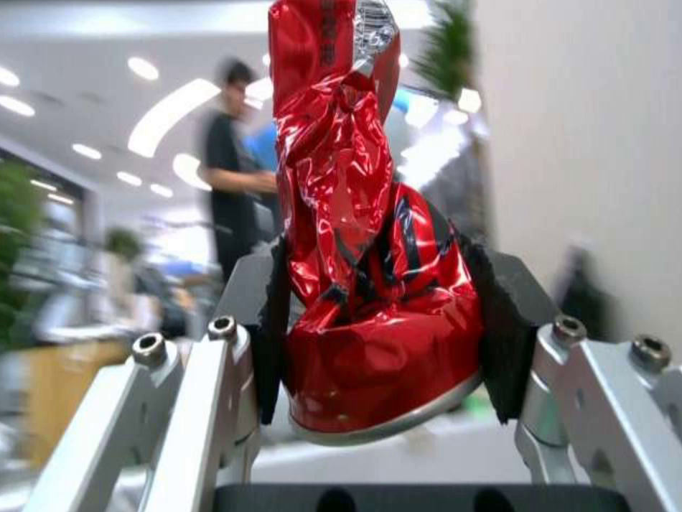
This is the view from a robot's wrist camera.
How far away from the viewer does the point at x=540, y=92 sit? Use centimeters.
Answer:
133 cm
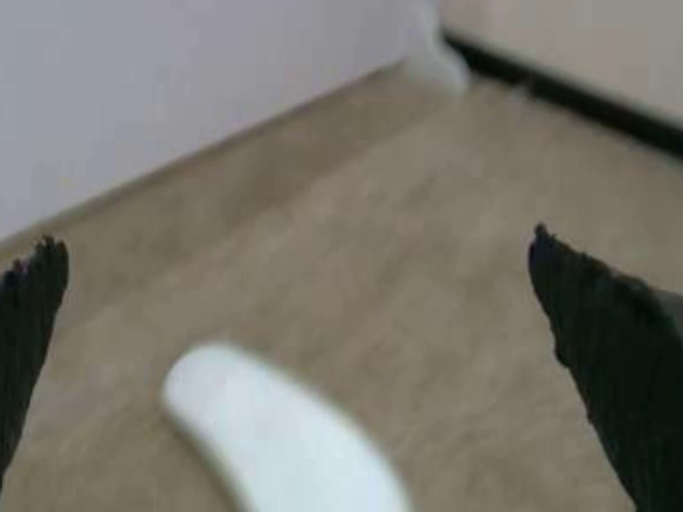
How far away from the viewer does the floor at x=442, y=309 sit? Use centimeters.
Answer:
71 cm
